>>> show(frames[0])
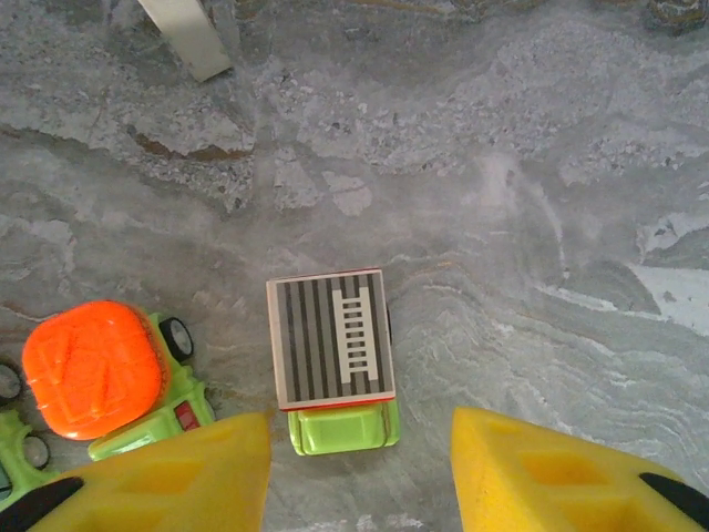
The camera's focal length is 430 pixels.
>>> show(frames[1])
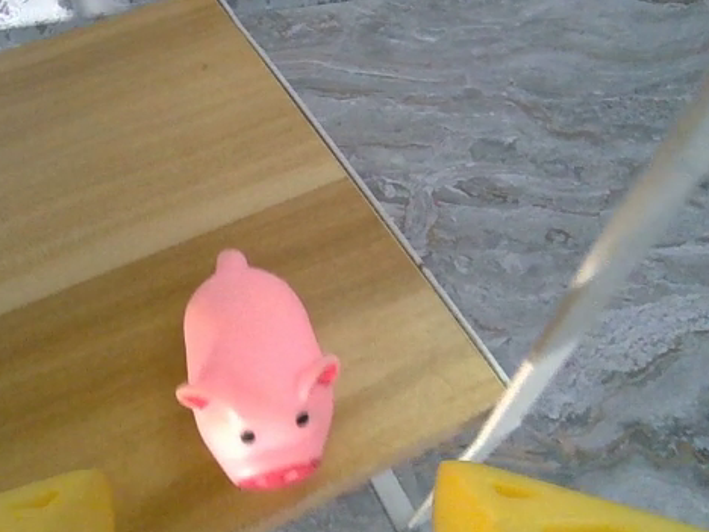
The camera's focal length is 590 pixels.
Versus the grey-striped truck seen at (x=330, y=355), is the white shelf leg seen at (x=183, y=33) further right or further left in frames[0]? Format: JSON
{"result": "left"}
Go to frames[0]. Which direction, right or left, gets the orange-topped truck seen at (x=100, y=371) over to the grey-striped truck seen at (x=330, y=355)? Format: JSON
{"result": "right"}
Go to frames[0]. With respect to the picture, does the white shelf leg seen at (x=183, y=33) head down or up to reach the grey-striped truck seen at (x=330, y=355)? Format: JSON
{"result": "down"}
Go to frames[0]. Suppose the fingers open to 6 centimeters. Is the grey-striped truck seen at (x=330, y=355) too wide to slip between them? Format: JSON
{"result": false}
